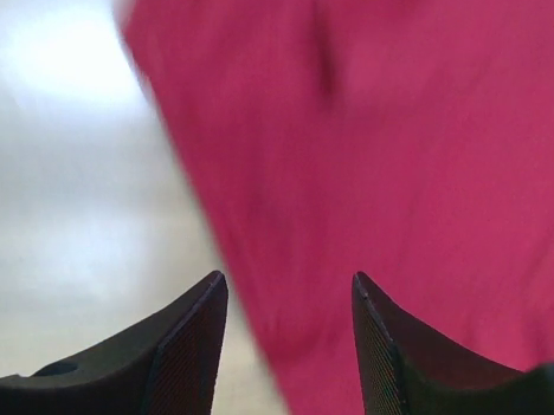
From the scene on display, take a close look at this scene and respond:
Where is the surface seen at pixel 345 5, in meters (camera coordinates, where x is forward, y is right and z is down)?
(0.232, 0.034, -0.101)

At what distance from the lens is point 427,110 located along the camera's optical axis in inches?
9.80

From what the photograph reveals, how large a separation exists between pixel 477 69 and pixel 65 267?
0.791 feet

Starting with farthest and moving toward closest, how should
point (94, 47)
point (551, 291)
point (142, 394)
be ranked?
point (551, 291) → point (94, 47) → point (142, 394)

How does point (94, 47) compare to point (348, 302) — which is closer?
point (94, 47)

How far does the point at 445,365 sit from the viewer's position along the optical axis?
0.238ft

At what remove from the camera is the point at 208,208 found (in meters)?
0.241

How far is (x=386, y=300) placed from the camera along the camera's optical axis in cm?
11.4

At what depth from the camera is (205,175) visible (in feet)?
0.780

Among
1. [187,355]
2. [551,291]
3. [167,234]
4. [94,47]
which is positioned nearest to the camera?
[187,355]

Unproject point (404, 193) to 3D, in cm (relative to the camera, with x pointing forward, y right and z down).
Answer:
(25.6, 7.1, -0.8)

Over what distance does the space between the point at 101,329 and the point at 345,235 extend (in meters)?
0.139

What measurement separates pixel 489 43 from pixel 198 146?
166 millimetres

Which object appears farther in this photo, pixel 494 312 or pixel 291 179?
pixel 494 312

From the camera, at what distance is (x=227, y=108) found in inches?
9.17

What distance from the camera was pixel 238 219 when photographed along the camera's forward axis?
244mm

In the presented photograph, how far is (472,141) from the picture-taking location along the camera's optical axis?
0.257 meters

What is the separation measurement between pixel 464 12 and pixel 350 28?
0.064 m

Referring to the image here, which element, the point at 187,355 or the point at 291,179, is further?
the point at 291,179

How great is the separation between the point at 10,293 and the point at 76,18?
137mm

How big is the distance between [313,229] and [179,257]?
0.237 feet

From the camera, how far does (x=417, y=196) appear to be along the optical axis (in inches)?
10.15

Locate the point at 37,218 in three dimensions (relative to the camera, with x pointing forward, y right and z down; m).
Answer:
(0.232, -0.116, 0.005)
